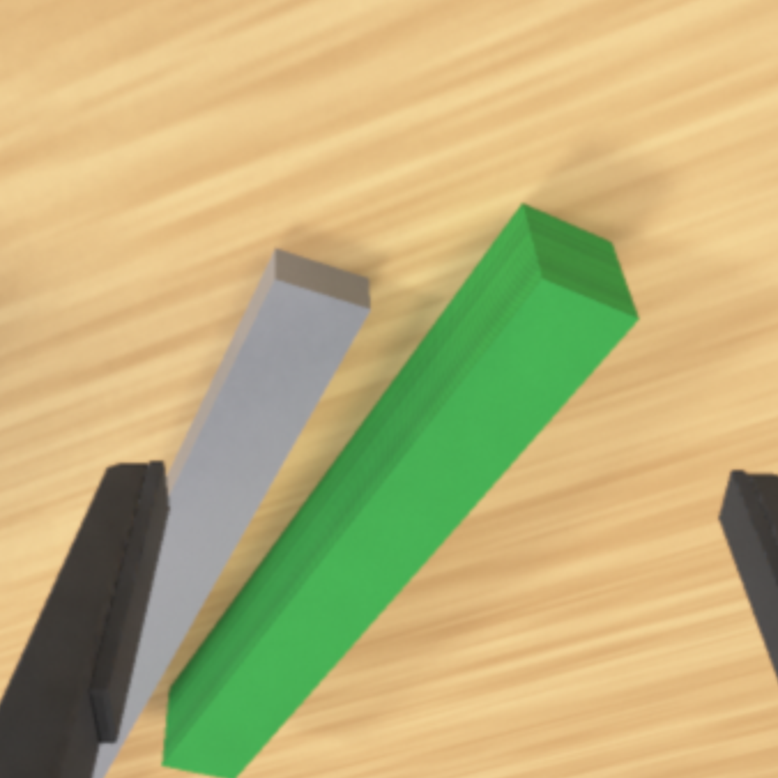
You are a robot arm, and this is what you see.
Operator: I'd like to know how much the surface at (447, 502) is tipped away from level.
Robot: Approx. 0°
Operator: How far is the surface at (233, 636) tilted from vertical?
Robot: Approx. 0°
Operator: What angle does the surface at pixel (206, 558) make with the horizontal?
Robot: Approx. 0°
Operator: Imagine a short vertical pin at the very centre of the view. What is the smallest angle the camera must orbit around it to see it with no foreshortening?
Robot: Approx. 46°
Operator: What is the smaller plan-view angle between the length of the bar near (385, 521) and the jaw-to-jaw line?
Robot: Approx. 63°
